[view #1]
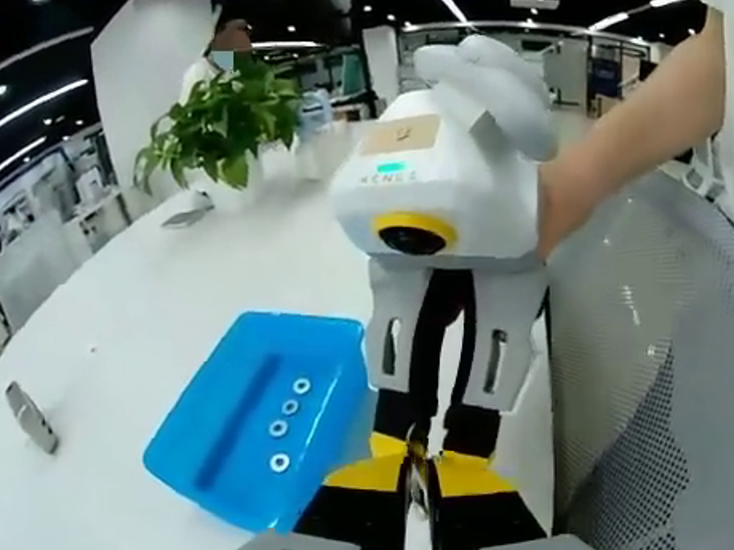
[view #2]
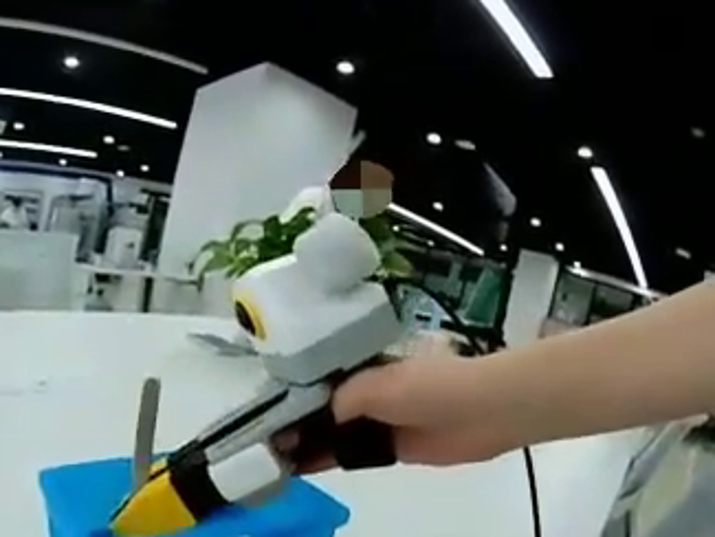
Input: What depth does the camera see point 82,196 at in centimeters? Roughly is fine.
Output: 454 centimetres
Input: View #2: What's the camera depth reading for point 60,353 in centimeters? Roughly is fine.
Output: 63 centimetres
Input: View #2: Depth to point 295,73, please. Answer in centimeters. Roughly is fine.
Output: 329 centimetres
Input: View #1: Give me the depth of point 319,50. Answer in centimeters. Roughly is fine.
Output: 407 centimetres
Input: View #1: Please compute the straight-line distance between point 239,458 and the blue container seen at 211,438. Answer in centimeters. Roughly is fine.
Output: 3 centimetres
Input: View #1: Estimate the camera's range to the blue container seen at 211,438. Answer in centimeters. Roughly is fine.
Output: 23 centimetres
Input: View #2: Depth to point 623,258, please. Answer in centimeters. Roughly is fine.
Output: 485 centimetres
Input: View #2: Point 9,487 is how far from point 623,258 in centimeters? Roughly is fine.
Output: 572 centimetres
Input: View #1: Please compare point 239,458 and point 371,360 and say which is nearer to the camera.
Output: point 371,360
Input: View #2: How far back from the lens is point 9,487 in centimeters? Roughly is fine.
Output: 25 centimetres
